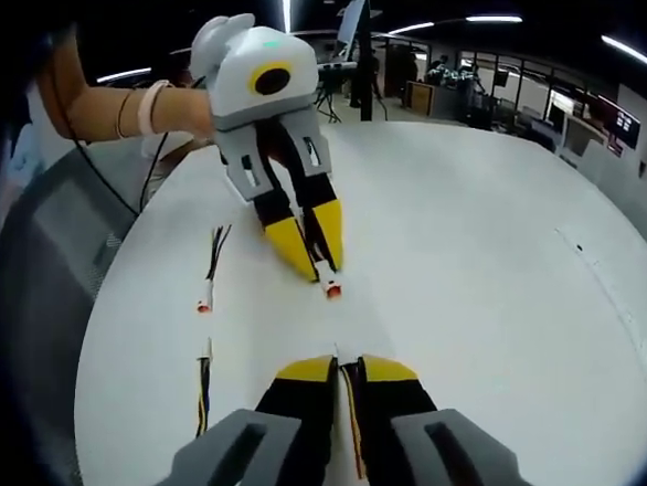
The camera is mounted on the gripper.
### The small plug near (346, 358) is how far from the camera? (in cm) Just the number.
12.1

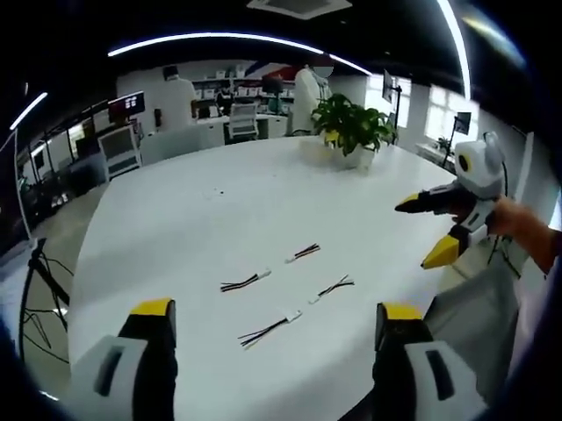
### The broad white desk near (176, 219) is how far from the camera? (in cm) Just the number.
42.5

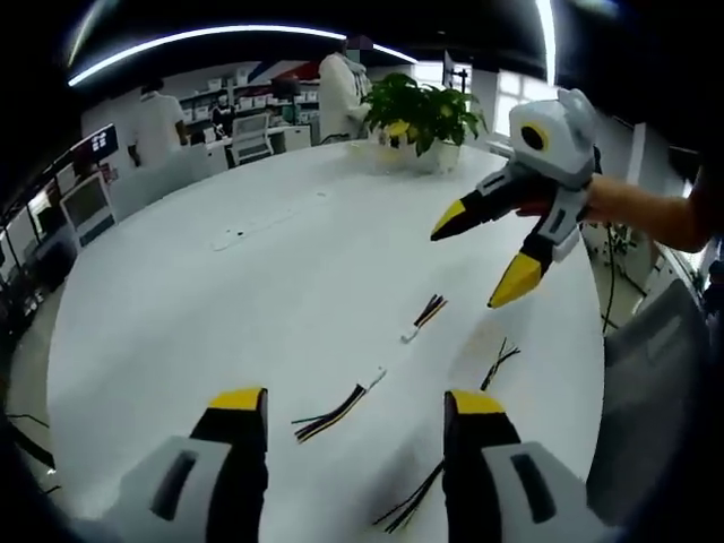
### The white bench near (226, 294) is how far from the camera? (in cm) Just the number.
26.2

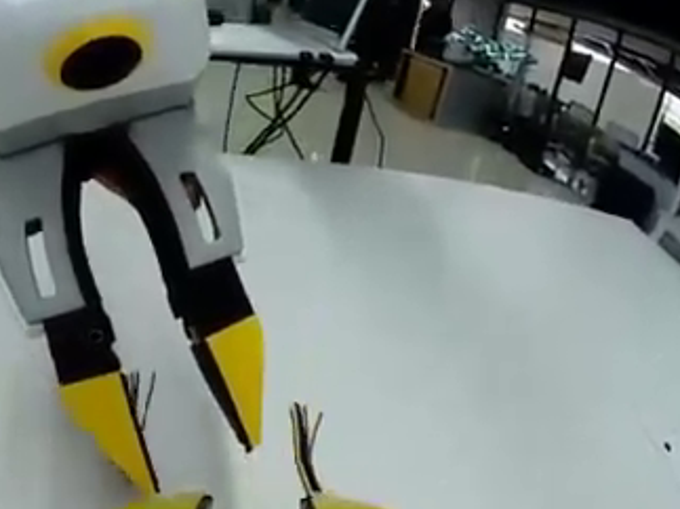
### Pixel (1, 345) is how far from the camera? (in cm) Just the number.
21.1

